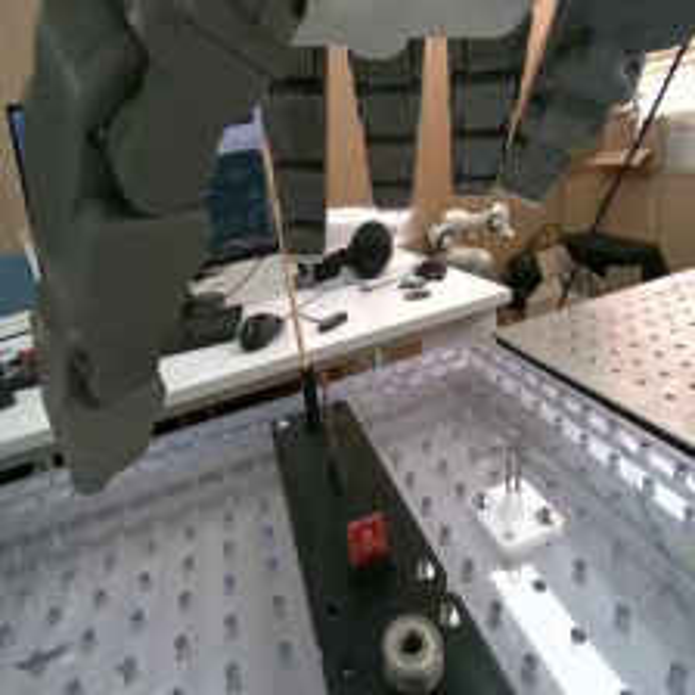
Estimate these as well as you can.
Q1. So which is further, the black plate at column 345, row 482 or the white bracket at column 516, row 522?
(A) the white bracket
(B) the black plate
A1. B

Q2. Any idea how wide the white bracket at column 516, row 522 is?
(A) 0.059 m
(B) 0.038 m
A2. B

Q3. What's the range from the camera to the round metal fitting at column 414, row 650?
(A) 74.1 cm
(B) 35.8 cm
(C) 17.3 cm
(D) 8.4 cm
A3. C

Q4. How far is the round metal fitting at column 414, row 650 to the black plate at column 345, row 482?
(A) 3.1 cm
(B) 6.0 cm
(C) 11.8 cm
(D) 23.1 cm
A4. C

